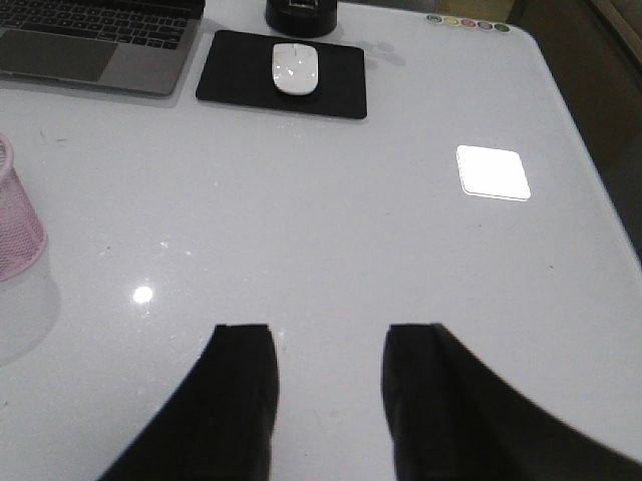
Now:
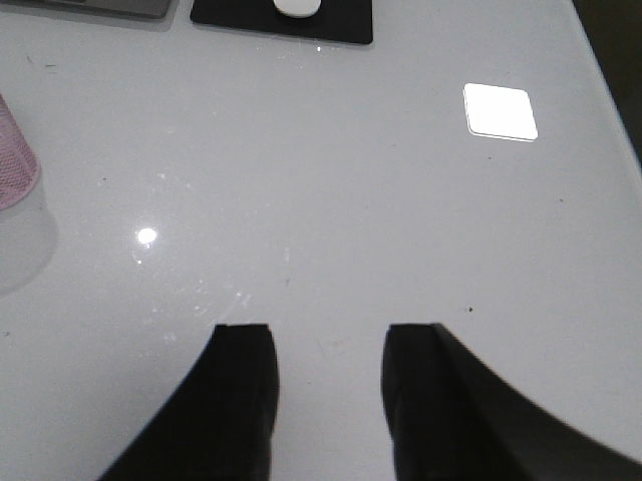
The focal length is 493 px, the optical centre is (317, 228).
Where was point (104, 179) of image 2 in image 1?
[108, 248]
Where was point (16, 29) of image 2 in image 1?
[30, 105]
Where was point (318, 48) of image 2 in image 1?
[315, 121]
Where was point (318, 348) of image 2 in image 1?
[315, 418]
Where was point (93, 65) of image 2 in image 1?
[102, 139]
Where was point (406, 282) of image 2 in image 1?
hidden
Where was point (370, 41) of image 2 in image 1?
[364, 116]
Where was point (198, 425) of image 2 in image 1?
on the gripper
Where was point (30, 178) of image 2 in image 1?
[37, 248]
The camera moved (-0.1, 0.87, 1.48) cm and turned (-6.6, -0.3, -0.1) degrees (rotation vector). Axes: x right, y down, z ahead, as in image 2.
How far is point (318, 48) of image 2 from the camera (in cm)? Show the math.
In image 1: (315, 121)
Lens distortion: small
Without the rotation = (315, 121) rotated by (6.6, 0.3, 0.1) degrees = (318, 60)
Parallax in y = 60 - 48 = 12 px
Pixels from centre = 60 - 228 = -168 px
Depth = (focal length * move down - pixels from centre * move ahead) / parallax = (493 * 0.87 - (-168) * 1.48) / 12 = (428.91 - (-248.64)) / 12 = 677.55 / 12 = 56.5 cm
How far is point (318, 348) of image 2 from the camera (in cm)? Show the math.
In image 1: (315, 418)
Lens distortion: small
Without the rotation = (315, 418) rotated by (6.6, 0.3, 0.1) degrees = (317, 355)
Parallax in y = 355 - 348 = 7 px, too small to triangulate
Depth: about 36.9 cm
